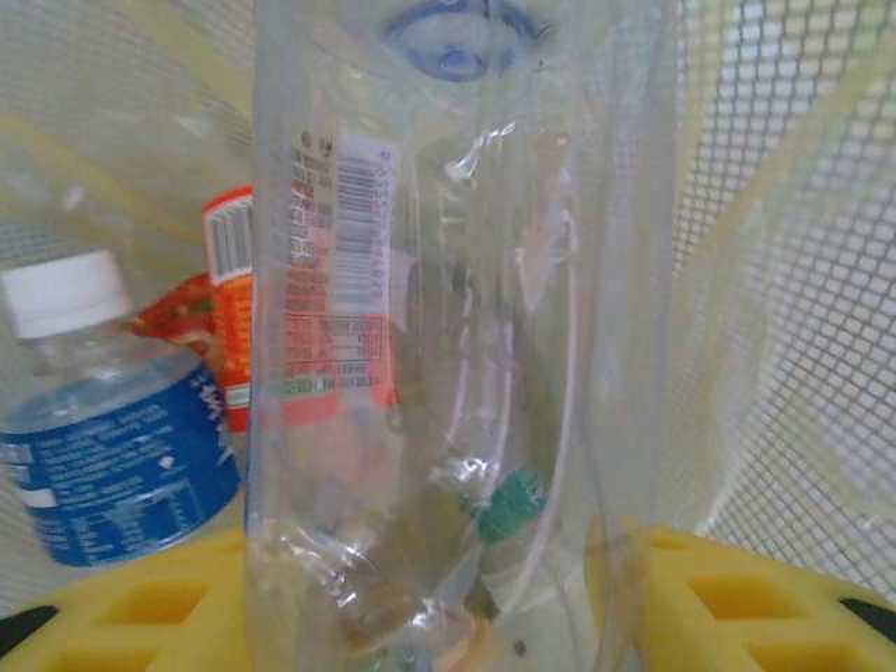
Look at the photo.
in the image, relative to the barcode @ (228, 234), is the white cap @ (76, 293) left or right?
left
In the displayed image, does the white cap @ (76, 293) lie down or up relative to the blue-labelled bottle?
up
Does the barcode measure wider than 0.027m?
No
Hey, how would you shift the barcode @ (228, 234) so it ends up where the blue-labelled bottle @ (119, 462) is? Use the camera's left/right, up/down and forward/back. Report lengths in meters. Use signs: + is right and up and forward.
[-0.026, -0.068, -0.015]
